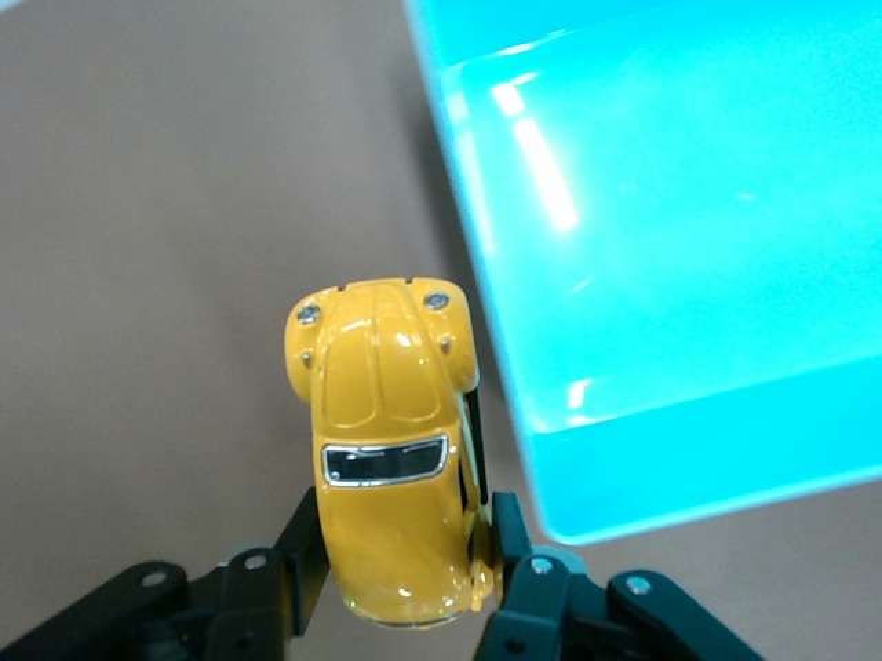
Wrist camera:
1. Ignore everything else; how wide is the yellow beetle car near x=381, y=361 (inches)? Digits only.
1.5
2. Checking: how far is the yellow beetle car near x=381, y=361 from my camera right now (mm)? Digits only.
121
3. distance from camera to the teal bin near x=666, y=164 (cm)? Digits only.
29.8
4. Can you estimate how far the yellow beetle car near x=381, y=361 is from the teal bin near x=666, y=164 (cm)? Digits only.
24.7
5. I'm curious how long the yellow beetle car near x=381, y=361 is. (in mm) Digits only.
88
